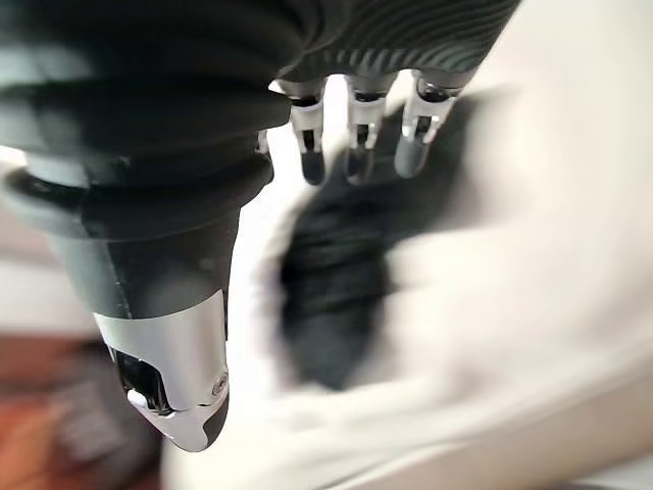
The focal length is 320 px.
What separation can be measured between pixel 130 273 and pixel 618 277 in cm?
36.3

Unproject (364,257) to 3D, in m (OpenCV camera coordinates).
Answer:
(0.064, -0.004, 0.393)

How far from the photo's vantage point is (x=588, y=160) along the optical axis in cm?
26.4

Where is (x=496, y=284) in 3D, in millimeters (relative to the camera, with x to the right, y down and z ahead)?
(177, 23, 312)

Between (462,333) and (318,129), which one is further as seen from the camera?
(462,333)

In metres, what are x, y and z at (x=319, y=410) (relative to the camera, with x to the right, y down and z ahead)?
(0.010, 0.221, 0.474)

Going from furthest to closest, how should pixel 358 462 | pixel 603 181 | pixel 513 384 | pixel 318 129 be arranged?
pixel 358 462
pixel 513 384
pixel 603 181
pixel 318 129

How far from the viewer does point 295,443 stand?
524 mm

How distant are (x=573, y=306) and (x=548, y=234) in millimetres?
74

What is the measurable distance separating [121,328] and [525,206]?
0.33 m

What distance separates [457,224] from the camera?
0.33 metres

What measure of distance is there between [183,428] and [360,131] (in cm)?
13.7

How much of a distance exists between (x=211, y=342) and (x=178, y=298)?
0.02m

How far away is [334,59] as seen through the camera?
9.5 centimetres

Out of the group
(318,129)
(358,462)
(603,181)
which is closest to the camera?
(318,129)

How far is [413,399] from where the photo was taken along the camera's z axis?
1.320 feet

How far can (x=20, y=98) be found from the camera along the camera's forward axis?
0.132 feet

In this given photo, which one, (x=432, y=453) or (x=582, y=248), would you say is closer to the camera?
(x=582, y=248)

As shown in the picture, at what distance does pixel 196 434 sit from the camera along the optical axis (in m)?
0.09

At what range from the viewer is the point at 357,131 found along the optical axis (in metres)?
0.15

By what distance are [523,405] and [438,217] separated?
0.26m

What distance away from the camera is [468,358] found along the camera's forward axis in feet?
1.16

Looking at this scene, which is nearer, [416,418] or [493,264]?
[493,264]
